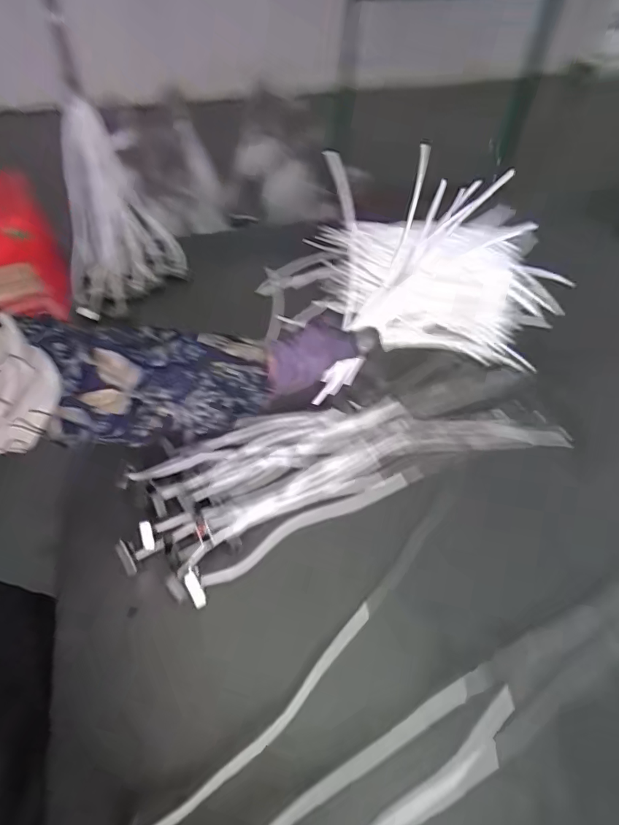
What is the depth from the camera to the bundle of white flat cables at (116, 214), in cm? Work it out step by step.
Edge pixels: (80, 96), (95, 318)
Real span parallel to the image plane: about 32.8 cm
Span in the image = sqrt((95 - 80)^2 + (318 - 96)^2) = 223 px
Focal length: about 470 px
Depth = focal length * real span / span in the image = 470 * 32.8 / 223 = 69.1 cm
